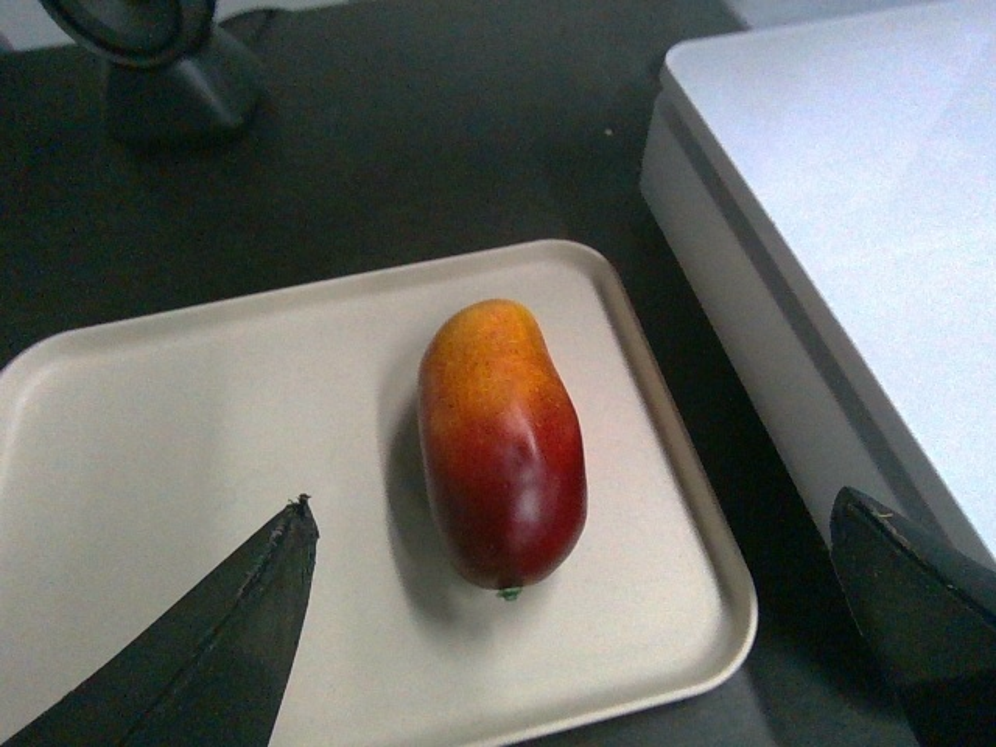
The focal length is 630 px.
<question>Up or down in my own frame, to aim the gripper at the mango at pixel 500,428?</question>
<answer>down</answer>
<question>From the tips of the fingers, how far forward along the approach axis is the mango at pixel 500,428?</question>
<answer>about 10.2 cm</answer>
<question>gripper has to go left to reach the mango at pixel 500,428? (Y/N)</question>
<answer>Y</answer>
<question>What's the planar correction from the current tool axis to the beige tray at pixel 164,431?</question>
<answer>16.9 cm to the left, then 9.4 cm down</answer>
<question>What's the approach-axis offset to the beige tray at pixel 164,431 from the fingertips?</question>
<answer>about 16.3 cm</answer>
